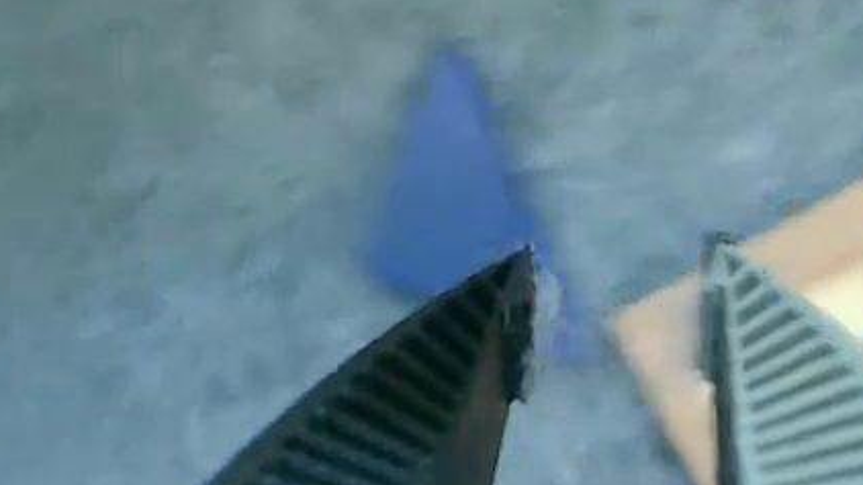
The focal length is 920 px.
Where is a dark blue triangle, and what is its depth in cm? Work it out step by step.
Pixel: (455, 215)
Edge pixels: (367, 262), (518, 198)
Apparent span = √((518 - 367)² + (262 - 198)²) = 164 px
Real span ≈ 3.1 cm
Distance = focal length × real span / apparent span = 920 × 3.1 / 164 = 17.4 cm
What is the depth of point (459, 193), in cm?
17.4
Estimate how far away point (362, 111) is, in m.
0.19
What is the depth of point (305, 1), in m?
0.19
